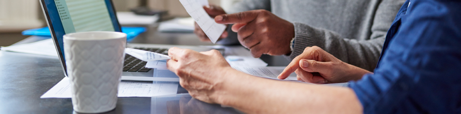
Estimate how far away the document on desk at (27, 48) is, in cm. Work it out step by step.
Edge pixels: (0, 48), (58, 55)
True span ≈ 17.8 cm
Apparent span = √((58 - 0)² + (55 - 48)²) = 58 px
Focal length ≈ 290 px
Depth = focal length × true span / apparent span = 290 × 17.8 / 58 = 89.0 cm
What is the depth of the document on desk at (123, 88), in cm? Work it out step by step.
Edge pixels: (51, 88), (177, 87)
True span ≈ 22.3 cm
Apparent span = √((177 - 51)² + (88 - 87)²) = 126 px
Depth = focal length × true span / apparent span = 290 × 22.3 / 126 = 51.3 cm
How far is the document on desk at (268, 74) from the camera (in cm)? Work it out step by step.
Edge pixels: (236, 69), (296, 74)
True span ≈ 14.2 cm
Apparent span = √((296 - 236)² + (74 - 69)²) = 60 px
Depth = focal length × true span / apparent span = 290 × 14.2 / 60 = 68.6 cm
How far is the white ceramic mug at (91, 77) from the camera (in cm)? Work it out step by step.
Edge pixels: (94, 31), (94, 113)
True span ≈ 10.4 cm
Apparent span = 113 - 31 = 82 px
Depth = focal length × true span / apparent span = 290 × 10.4 / 82 = 36.8 cm
